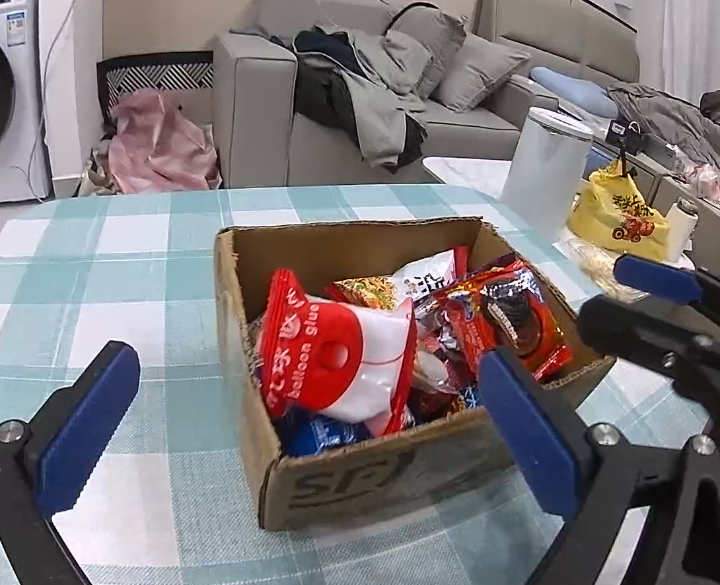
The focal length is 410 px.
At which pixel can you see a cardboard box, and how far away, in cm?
(372, 475), 20.9 cm

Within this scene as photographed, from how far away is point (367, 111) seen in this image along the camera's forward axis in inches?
53.33

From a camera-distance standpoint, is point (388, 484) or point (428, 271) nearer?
point (388, 484)

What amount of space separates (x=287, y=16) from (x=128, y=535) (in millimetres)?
2072

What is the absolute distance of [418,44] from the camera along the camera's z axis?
5.372 feet

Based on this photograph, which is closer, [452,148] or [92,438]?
[92,438]

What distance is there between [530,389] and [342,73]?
1577mm

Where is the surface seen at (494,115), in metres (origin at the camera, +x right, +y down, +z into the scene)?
(0.745, -0.908, 1.940)

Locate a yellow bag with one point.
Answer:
(617, 210)

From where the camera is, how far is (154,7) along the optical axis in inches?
55.99

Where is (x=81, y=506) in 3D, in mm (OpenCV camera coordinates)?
(-190, 168, 213)

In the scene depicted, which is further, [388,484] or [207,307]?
[207,307]

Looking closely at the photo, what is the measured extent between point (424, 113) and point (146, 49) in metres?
1.415

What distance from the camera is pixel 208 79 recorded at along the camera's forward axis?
177.4 cm

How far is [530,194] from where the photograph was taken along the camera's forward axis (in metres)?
0.829

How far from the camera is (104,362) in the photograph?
0.309 ft

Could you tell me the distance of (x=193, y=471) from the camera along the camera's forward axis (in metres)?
0.268

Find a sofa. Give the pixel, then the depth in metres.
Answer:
(462,134), 1.660 metres

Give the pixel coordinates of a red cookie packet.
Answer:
[511, 323]

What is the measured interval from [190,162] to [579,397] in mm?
1766

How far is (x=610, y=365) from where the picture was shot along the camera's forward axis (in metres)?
0.254
